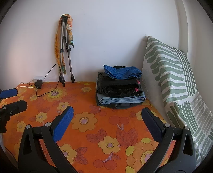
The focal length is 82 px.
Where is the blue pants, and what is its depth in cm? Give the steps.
Location: (122, 72)
Endpoints: (104, 71), (141, 74)
Apparent size = √((141 - 104)² + (74 - 71)²) = 37 px
Actual size ≈ 19.0 cm
Depth = focal length × actual size / apparent size = 82 × 19.0 / 37 = 42.1 cm
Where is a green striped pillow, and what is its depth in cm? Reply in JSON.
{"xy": [171, 74], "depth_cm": 38.0}
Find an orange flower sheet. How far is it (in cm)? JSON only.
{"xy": [93, 123], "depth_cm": 28.3}
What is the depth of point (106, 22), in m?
0.45
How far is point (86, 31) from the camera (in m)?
0.46
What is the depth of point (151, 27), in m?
0.49
